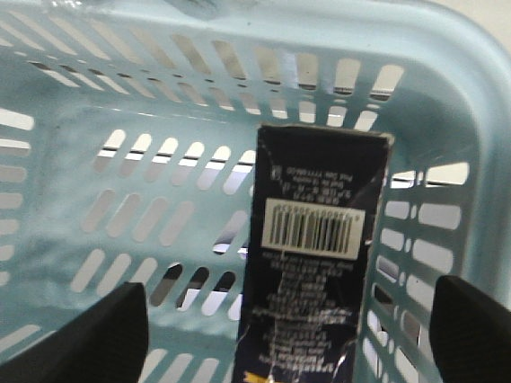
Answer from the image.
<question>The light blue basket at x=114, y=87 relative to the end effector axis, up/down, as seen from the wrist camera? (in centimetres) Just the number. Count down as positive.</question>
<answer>-3.8</answer>
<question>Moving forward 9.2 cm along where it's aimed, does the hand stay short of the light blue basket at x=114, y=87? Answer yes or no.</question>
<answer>yes</answer>
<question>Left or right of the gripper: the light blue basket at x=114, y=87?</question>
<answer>left</answer>
